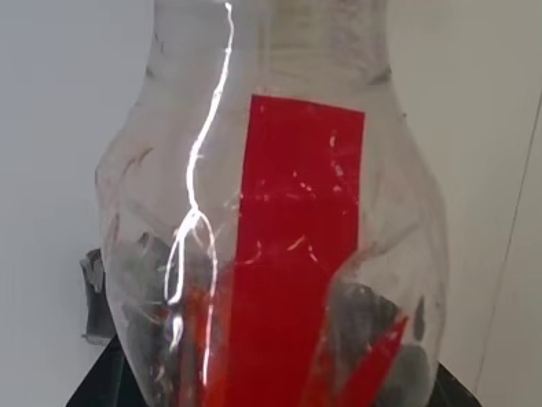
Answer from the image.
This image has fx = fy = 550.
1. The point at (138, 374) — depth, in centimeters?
6.5cm.
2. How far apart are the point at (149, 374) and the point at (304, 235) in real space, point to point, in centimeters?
2.5cm.
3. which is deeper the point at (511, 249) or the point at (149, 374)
The point at (511, 249).
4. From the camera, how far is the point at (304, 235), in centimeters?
6.1cm.
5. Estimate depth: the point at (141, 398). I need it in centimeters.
6.3cm.
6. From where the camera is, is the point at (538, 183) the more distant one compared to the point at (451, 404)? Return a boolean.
True
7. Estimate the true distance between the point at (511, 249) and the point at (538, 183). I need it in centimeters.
3.9cm.
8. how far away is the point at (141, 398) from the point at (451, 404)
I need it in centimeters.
4.0cm.
